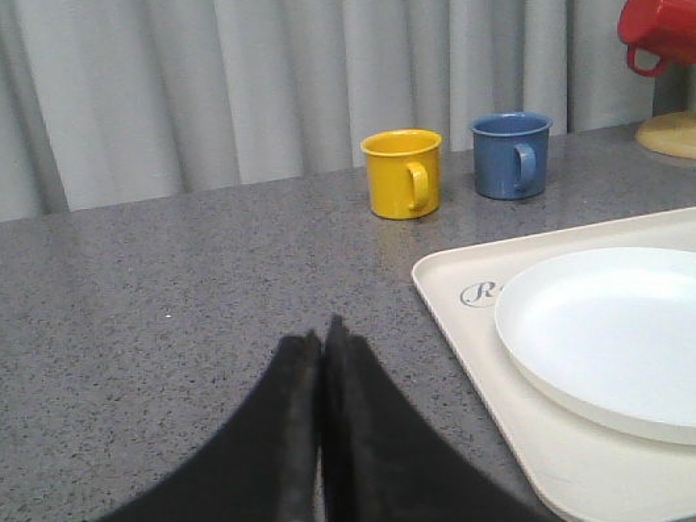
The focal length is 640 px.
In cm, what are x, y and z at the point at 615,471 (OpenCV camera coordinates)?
(12.8, 10.1, 32.1)

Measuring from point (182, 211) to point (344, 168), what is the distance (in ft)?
0.668

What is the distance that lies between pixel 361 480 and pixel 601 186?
0.637 meters

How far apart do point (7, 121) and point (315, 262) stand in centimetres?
39.5

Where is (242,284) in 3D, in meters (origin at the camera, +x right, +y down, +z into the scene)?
(-0.088, 0.020, 0.534)

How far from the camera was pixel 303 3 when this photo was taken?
702 millimetres

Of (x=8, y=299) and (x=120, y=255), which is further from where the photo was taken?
(x=120, y=255)

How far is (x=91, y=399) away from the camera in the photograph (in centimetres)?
41.3

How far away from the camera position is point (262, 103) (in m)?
0.728

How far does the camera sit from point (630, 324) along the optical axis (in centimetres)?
42.7

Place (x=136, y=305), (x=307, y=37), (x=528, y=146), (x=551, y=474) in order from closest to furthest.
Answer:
(x=551, y=474) < (x=136, y=305) < (x=528, y=146) < (x=307, y=37)

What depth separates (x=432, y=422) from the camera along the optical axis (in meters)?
0.365

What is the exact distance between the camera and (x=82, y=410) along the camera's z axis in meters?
0.403

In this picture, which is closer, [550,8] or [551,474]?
[551,474]

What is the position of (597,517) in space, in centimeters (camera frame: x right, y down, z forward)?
(11.1, 11.4, 29.9)

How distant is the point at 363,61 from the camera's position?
727mm

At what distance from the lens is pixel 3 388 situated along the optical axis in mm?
435

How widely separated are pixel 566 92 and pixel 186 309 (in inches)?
21.97

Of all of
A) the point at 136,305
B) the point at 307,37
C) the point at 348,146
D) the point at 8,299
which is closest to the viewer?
the point at 136,305

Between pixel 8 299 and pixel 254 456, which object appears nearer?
pixel 254 456

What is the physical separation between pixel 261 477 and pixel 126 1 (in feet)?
2.275

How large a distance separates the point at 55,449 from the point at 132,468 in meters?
0.055

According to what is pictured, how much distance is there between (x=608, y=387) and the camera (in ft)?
1.227
